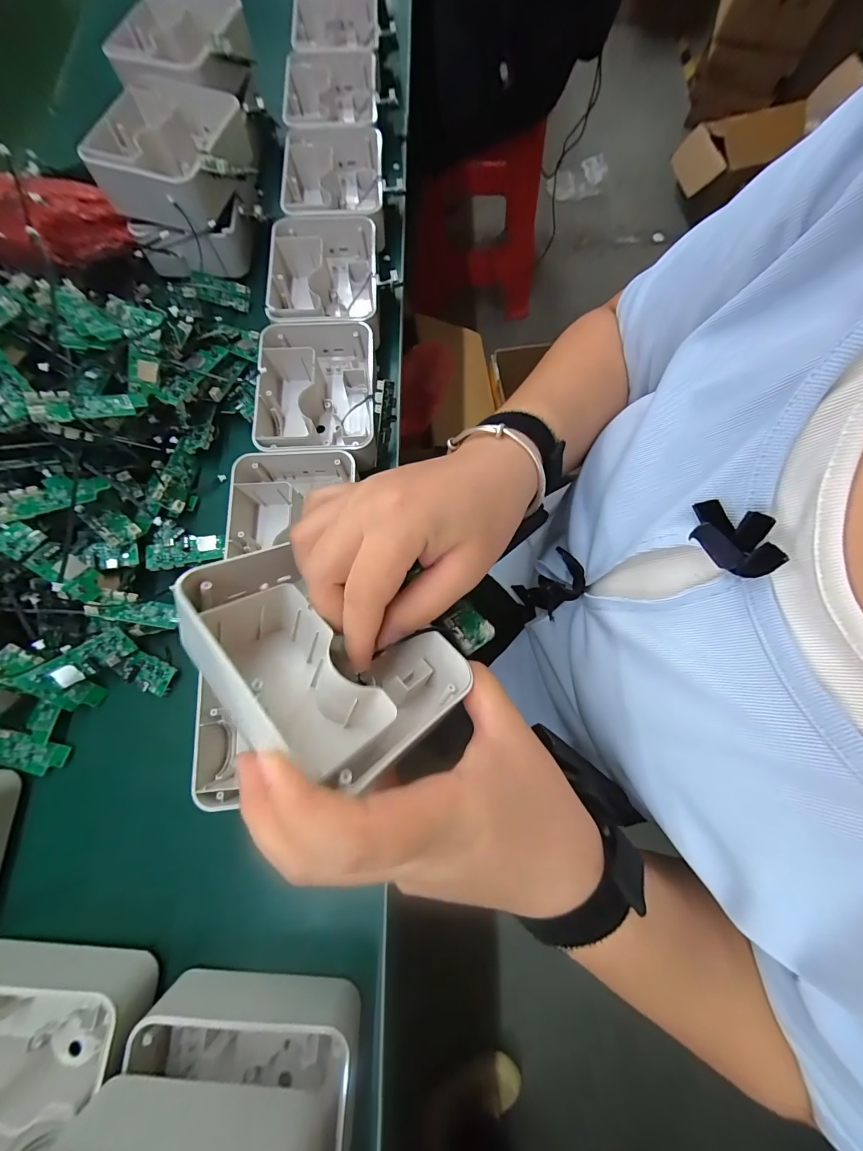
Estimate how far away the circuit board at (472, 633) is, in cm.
24.3
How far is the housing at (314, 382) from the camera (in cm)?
34.9
